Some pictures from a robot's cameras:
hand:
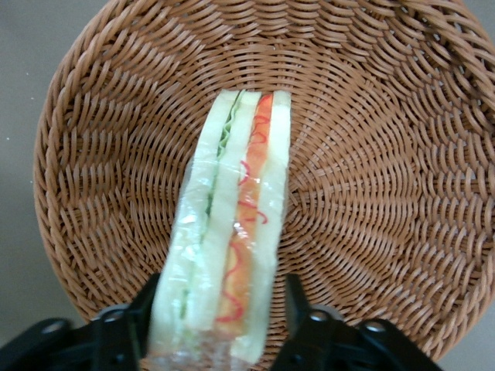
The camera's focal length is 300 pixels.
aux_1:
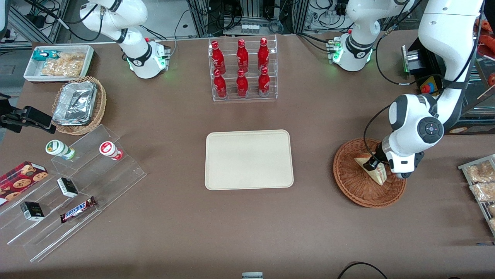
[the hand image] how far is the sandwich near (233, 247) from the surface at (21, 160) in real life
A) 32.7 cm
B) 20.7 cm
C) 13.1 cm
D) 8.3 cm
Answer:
B
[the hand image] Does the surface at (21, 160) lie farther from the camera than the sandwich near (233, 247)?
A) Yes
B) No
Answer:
A
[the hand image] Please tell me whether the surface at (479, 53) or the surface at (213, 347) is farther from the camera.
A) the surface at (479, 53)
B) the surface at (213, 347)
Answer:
A
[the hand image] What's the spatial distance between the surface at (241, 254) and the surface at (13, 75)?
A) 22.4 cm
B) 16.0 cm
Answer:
A
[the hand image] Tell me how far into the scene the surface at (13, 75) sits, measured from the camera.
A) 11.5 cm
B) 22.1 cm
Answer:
B
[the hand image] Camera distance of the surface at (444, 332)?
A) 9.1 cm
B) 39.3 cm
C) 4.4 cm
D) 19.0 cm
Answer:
D
